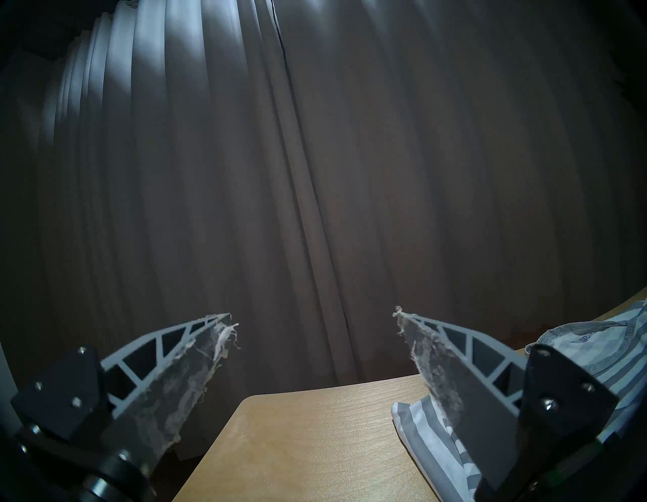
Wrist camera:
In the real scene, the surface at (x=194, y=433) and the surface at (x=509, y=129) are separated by 74 in, point to point.
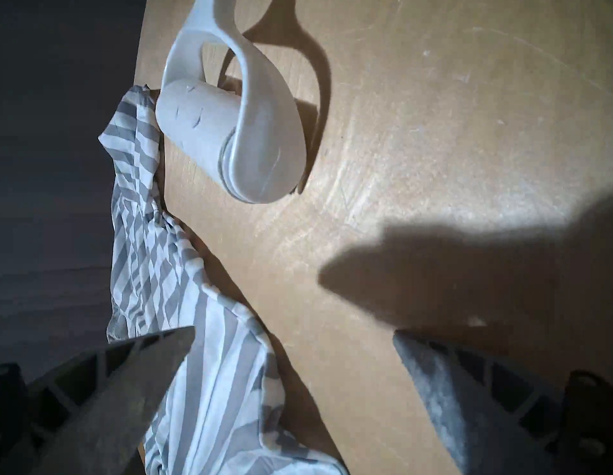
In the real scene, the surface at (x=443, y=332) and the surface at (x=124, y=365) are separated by 4 in, point to point.
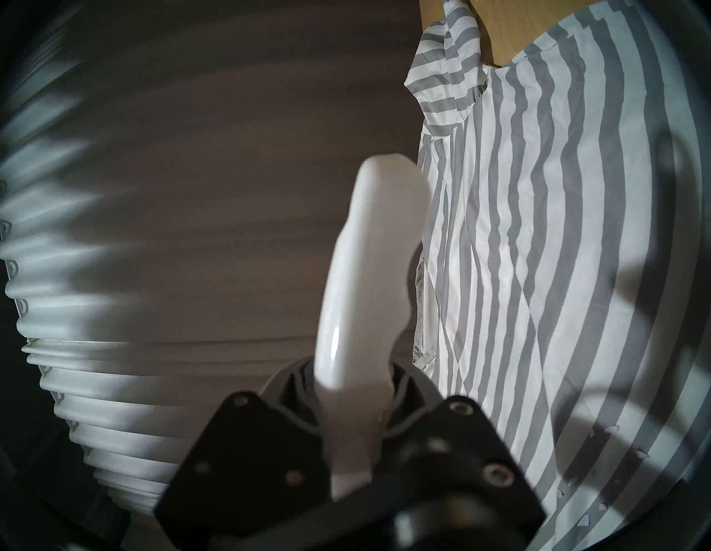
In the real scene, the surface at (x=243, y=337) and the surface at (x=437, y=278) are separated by 38 in, point to point.
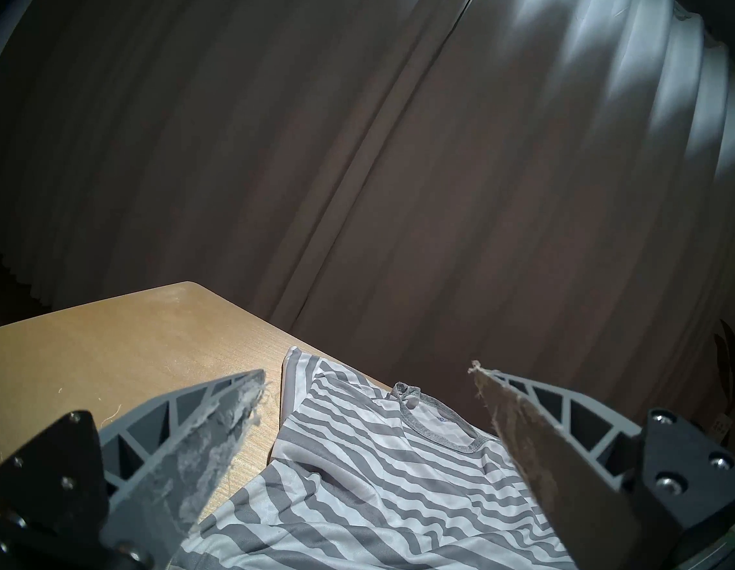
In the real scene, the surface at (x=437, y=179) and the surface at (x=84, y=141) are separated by 55 in, point to point.
